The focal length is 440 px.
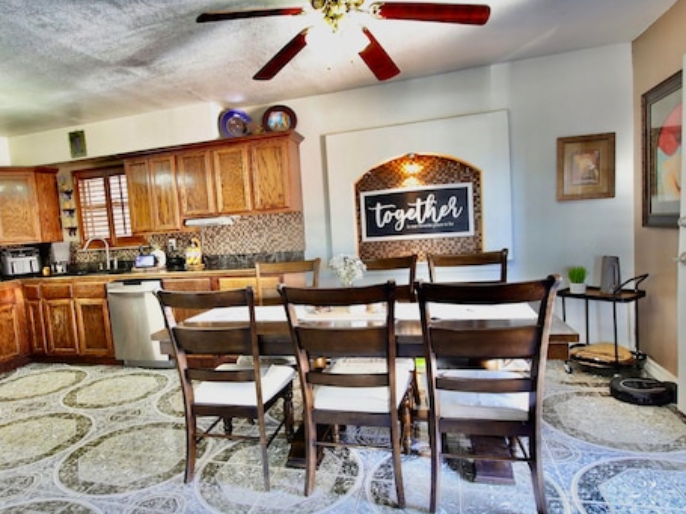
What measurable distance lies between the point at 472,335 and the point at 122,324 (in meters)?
3.52

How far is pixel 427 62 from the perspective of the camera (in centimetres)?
372

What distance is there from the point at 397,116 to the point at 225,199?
1805 mm

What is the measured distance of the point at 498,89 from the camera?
3.98m

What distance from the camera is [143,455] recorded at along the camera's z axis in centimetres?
239

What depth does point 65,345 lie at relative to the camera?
13.9ft

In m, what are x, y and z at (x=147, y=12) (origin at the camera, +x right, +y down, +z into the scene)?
(-1.13, -1.40, 2.46)

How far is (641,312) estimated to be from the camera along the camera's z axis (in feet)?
12.1

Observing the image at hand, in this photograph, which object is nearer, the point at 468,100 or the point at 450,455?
the point at 450,455

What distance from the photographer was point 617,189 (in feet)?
12.5

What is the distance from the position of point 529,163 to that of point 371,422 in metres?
2.96

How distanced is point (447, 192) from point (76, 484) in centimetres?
350

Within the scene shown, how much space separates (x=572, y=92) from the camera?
3859 mm

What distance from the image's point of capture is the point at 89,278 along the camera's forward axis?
412 cm

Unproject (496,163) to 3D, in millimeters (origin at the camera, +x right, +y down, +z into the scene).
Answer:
(1306, -803, 3984)

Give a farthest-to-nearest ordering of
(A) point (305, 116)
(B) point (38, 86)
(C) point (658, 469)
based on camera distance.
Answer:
(A) point (305, 116) > (B) point (38, 86) > (C) point (658, 469)

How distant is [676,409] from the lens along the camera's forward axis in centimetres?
286

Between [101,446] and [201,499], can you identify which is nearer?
[201,499]

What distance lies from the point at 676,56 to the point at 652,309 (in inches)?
68.7

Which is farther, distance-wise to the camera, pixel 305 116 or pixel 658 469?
pixel 305 116

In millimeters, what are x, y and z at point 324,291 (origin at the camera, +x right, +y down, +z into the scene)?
(-78, 137, 1725)

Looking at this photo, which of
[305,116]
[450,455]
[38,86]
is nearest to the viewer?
[450,455]

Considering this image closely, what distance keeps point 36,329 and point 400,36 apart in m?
4.39
